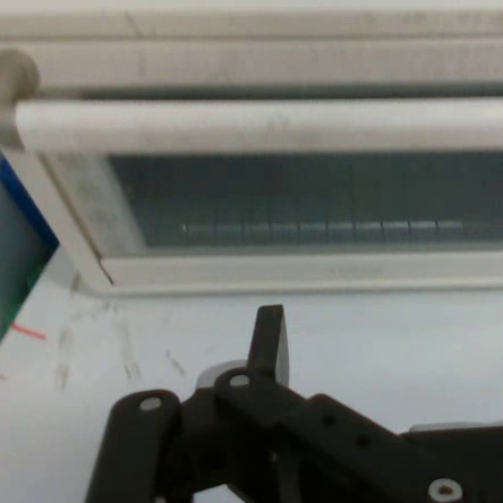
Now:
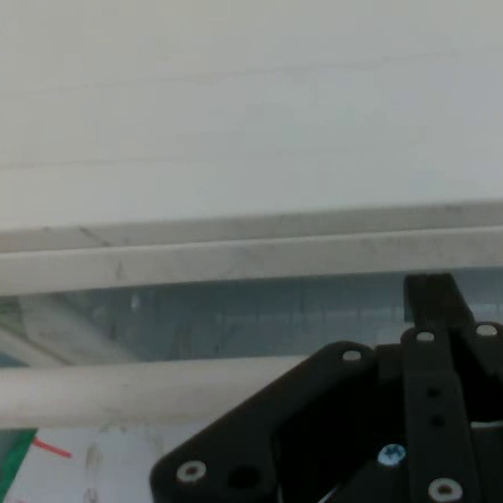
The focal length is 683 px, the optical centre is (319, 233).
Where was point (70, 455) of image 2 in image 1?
[45, 338]
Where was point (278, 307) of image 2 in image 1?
[233, 222]
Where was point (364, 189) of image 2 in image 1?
[319, 8]
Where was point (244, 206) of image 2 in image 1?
[243, 13]
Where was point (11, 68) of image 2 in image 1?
out of view
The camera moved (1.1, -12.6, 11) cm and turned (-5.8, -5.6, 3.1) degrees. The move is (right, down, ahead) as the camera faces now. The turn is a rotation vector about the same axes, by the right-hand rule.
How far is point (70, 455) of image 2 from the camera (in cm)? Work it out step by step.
Match in image 1: (45, 338)
Lens distortion: small
Corrected for the turn = (45, 338) rotated by (5.8, 5.6, -3.1) degrees = (126, 278)
Shift in y = 278 - 455 = -177 px
Pixels from centre = 278 - 233 = 45 px
Depth = (focal length × move down - pixels from centre × move ahead) / shift = (683 × (-12.6) - 45 × 11) / (-177) = (-8605.8 - 495) / (-177) = -9100.8 / (-177) = 51.4 cm
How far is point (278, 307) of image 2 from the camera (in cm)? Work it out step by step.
Match in image 1: (233, 222)
Lens distortion: small
Corrected for the turn = (233, 222) rotated by (5.8, 5.6, -3.1) degrees = (298, 156)
Shift in y = 156 - 307 = -151 px
Pixels from centre = 156 - 233 = -77 px
Depth = (focal length × move down - pixels from centre × move ahead) / shift = (683 × (-12.6) - (-77) × 11) / (-151) = (-8605.8 - (-847)) / (-151) = -7758.8 / (-151) = 51.4 cm
